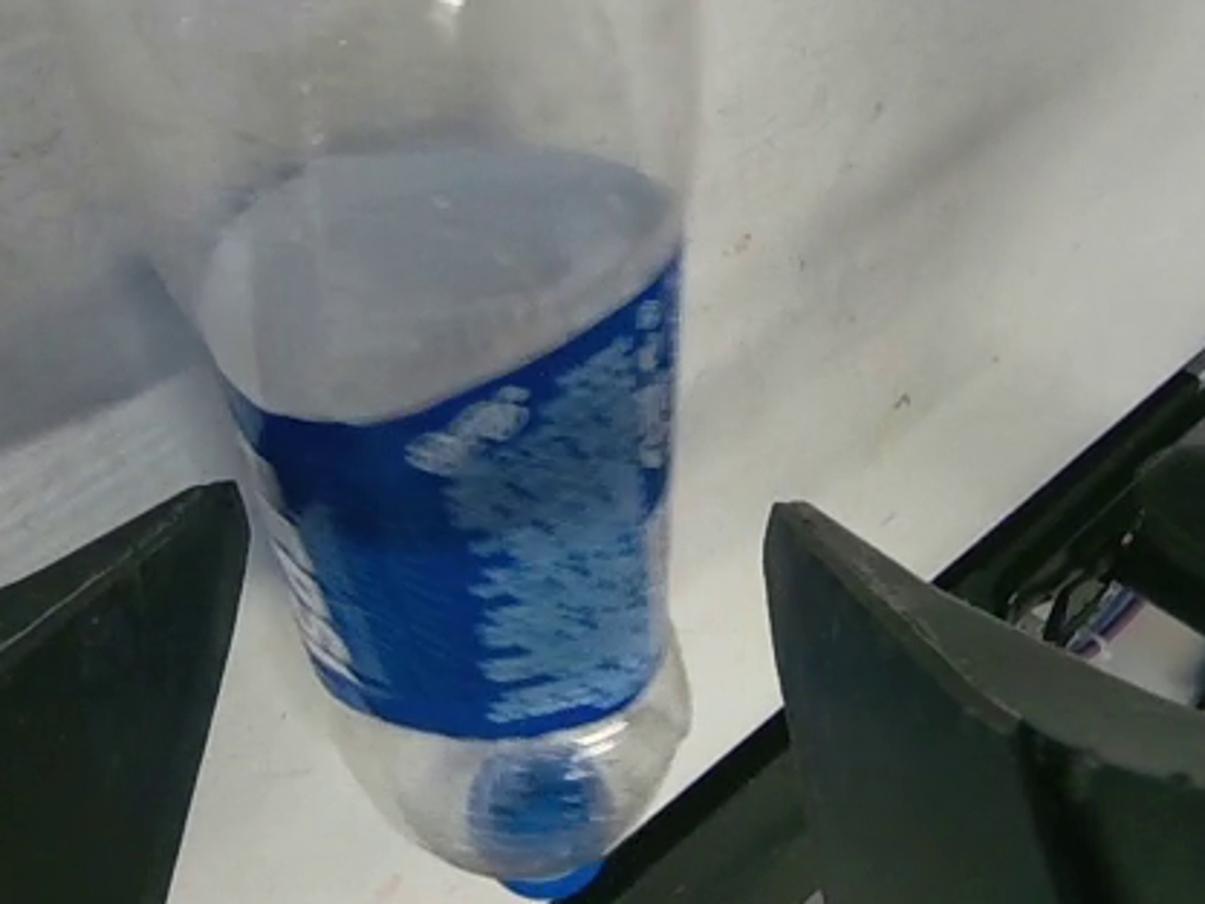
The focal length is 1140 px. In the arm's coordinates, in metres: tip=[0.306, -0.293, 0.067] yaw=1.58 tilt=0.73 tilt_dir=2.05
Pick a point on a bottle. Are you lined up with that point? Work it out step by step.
Bottle: at (460, 466)
Spot straight below the gripper: (499, 519)
Offset right in the picture ~ -0.007 m
Offset up in the picture ~ 0.013 m
Picture right, in the arm's axes = (cos(yaw), sin(yaw)) = (cos(1.58), sin(1.58)) = (-0.009, 1.000)
Picture up, in the arm's axes = (-sin(yaw), cos(yaw)) = (-1.000, -0.009)
Move = offset right * picture right + offset up * picture up = -0.007 * (-0.009, 1.000) + 0.013 * (-1.000, -0.009) = (-0.013, -0.007) m
New position = tip + move = (0.306, -0.293) + (-0.013, -0.007) = (0.293, -0.300) m
Length of the move = sqrt((-0.013)**2 + (-0.007)**2) = 0.015 m
Lined up (within 0.02 m)? 0.015 < 0.02, so yes
